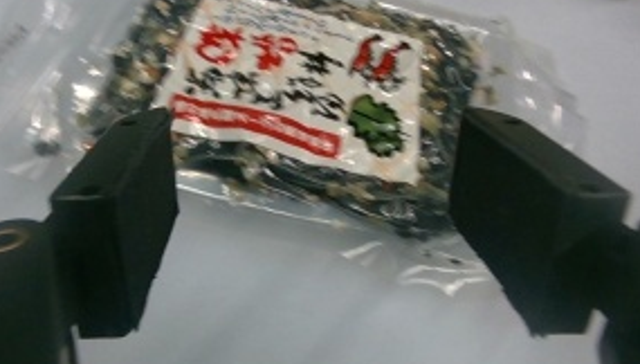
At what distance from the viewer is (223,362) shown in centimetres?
17.2

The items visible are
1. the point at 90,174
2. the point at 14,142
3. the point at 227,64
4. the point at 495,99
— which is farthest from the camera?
the point at 495,99

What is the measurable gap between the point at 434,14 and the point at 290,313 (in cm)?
19.2

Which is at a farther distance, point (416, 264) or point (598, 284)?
point (416, 264)

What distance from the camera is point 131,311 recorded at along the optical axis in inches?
3.05

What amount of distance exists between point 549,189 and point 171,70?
0.593ft

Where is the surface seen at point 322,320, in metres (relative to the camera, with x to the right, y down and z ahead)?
(0.000, 0.052, 0.188)

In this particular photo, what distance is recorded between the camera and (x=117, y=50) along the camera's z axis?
21.9 cm

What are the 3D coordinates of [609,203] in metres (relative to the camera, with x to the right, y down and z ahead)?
(0.044, 0.003, 0.078)

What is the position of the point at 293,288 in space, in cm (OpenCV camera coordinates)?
(-1.1, 4.2, 19.2)

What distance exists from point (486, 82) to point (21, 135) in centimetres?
22.1

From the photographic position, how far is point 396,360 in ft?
0.611

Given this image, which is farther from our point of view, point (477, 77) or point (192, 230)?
point (477, 77)

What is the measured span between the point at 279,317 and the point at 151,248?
0.350ft

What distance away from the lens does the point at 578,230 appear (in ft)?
0.261

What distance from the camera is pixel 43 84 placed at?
0.195 metres

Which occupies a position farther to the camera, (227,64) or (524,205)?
(227,64)

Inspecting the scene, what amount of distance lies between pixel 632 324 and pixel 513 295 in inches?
0.98

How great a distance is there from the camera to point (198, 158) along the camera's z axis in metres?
0.196

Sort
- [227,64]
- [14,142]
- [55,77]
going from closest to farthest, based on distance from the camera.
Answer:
[14,142] → [55,77] → [227,64]

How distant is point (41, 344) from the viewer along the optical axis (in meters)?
0.053

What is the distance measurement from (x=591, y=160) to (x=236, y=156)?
0.186m

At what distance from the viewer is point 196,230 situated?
19.6 cm
